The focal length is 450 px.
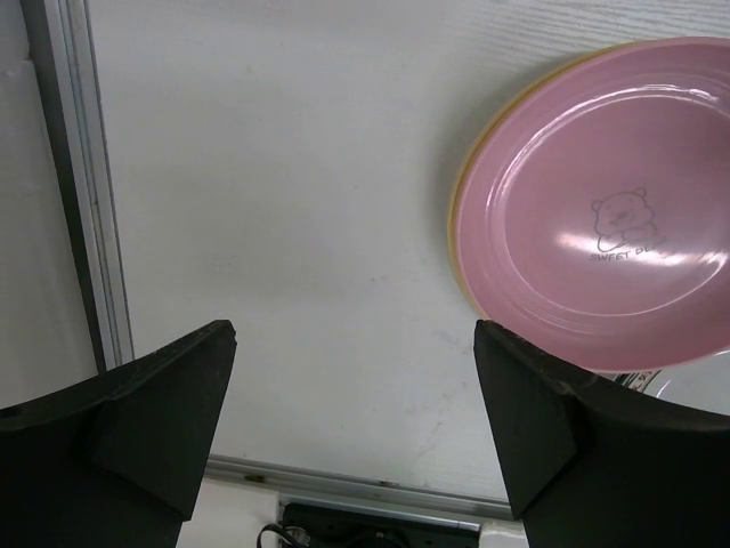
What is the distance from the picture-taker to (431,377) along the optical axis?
1.207 ft

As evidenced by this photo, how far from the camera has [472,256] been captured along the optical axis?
11.32 inches

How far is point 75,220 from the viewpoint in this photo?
1.253ft

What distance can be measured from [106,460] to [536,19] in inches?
11.42

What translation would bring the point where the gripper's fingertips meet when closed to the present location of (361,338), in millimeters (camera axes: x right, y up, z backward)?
(0, -30, -209)

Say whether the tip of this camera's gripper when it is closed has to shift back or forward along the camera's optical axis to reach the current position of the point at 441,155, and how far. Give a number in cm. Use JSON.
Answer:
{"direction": "forward", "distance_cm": 14.3}

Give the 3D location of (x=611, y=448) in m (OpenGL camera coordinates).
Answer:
(0.036, -0.025, -0.065)

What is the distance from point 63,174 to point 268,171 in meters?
0.194

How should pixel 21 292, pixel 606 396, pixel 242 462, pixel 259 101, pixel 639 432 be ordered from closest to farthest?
pixel 639 432
pixel 606 396
pixel 259 101
pixel 21 292
pixel 242 462

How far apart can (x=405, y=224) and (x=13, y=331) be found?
331 mm

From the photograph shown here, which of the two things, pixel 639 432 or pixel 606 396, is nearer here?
pixel 639 432

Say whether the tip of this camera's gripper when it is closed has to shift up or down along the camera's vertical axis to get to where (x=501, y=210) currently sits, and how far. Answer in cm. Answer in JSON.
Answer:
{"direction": "up", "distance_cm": 6.1}

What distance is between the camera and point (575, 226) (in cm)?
28.9

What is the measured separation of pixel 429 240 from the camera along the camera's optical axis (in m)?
0.318

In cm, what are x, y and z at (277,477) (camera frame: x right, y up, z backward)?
(-8.9, -19.4, -43.7)

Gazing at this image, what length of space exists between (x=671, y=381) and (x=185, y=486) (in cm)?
35.9

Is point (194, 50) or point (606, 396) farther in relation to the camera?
point (194, 50)

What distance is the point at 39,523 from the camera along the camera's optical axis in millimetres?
66

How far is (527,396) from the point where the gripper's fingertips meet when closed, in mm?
66

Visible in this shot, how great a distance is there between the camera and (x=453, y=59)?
267 millimetres

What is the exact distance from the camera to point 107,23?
27.8cm

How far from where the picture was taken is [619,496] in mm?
65

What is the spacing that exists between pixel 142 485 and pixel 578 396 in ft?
0.289

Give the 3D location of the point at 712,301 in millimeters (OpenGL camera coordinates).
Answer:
(225, -14, -288)

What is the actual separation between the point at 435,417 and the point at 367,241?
0.170 meters

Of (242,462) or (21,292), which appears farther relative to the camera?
(242,462)

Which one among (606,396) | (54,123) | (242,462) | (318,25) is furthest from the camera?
(242,462)
